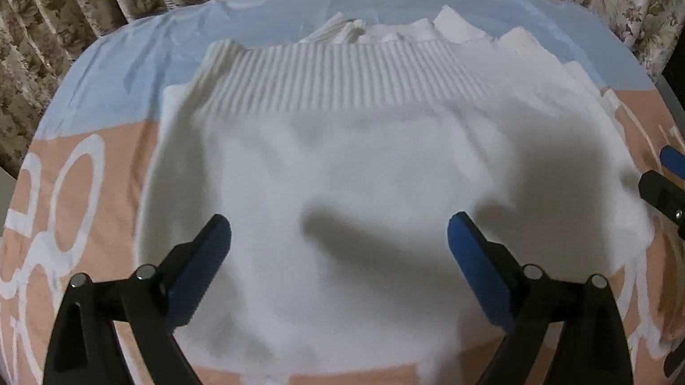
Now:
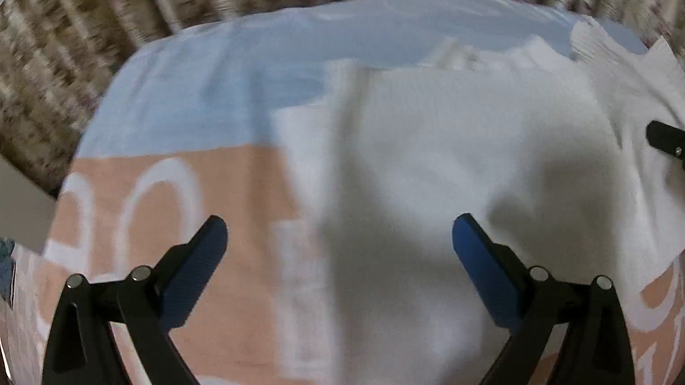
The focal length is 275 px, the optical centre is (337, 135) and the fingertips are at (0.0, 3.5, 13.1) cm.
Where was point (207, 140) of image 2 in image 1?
[119, 118]
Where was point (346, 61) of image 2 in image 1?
[219, 44]
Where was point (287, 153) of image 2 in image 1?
[160, 125]
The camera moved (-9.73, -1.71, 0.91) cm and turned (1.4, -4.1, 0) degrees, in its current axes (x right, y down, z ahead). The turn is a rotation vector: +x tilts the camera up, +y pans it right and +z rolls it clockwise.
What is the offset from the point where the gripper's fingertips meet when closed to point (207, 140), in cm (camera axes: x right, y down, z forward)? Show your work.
Match in image 1: (119, 118)
Lens distortion: too large to triangulate
Estimated depth: about 23.2 cm
Right of the camera: about -12.0 cm
Down from the camera: about 0.5 cm
Offset = (right, down, depth) - fingertips = (-12.0, 0.5, 23.2) - (0.0, 3.5, 13.1) = (-12.0, -3.0, 10.1) cm
If I closed now, would that point be between the fingertips? no
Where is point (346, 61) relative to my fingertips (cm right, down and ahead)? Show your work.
Match in image 1: (219, 44)
Lens distortion: too large to triangulate
Estimated depth: about 22.9 cm
Right of the camera = (x - centre x) * depth / focal length = (346 - 337) * 22.9 / 275 = 0.7 cm
Down from the camera = (y - centre y) * depth / focal length = (61 - 135) * 22.9 / 275 = -6.2 cm
Offset = (right, down, depth) - fingertips = (0.7, -6.2, 22.9) - (0.0, 3.5, 13.1) = (0.7, -9.7, 9.8) cm
If I closed now, would that point be between the fingertips? no
